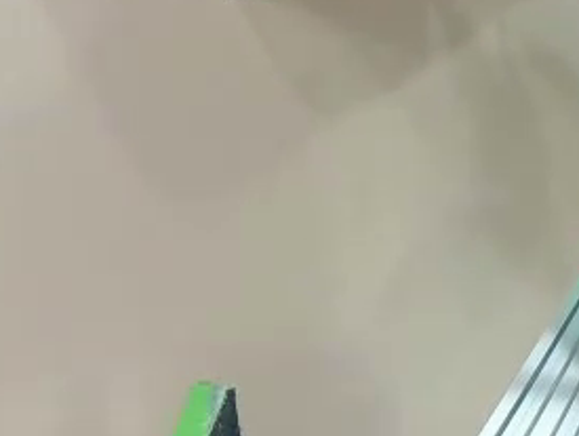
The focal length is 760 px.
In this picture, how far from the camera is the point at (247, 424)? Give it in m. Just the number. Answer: 0.366
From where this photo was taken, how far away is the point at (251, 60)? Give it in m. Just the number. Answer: 0.453
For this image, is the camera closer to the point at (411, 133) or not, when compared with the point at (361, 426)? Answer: No.
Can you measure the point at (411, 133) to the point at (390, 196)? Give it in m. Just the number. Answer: 0.060
